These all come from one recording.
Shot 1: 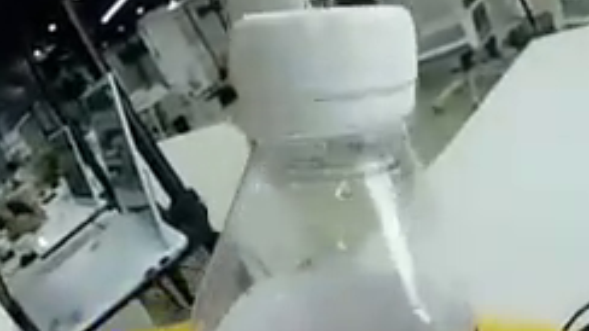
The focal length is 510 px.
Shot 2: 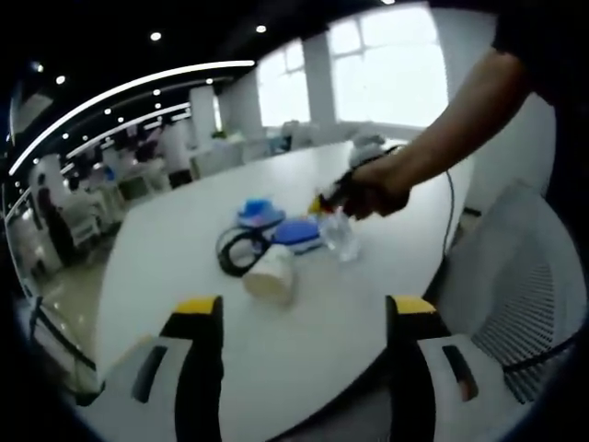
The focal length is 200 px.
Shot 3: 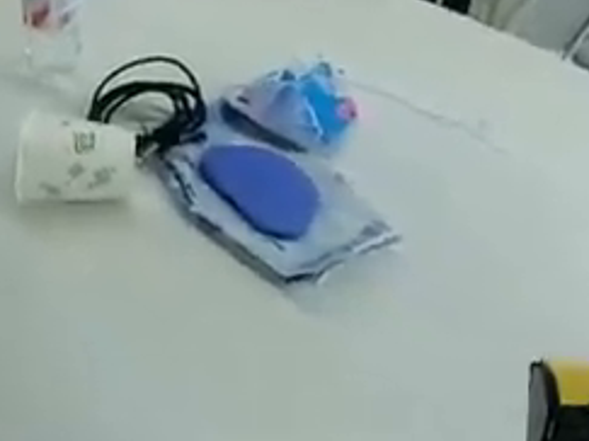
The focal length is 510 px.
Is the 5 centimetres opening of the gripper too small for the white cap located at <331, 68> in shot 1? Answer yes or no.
no
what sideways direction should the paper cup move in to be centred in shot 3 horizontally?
right
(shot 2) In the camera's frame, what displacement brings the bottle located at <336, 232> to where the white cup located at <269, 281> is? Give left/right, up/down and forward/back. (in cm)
left by 11.0 centimetres, down by 6.2 centimetres, back by 9.2 centimetres
